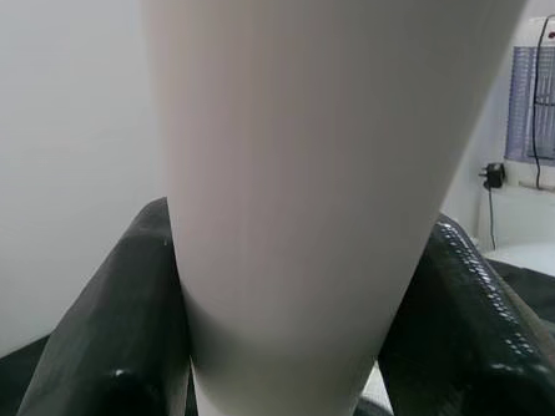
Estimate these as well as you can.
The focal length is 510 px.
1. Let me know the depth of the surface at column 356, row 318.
Around 6.4 centimeters
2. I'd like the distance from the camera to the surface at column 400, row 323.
Around 7.2 centimeters
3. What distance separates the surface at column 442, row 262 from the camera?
Around 6.8 centimeters
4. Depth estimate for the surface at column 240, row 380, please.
Around 7.3 centimeters
